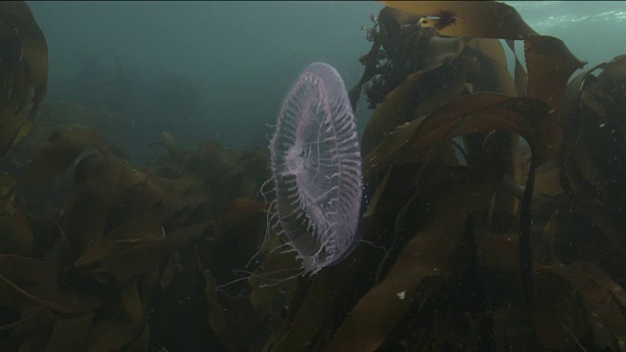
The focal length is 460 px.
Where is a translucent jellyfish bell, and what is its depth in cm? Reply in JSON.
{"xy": [317, 168], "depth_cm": 26.0}
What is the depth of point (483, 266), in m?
0.214
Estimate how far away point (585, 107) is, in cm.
26.2
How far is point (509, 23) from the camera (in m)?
0.216
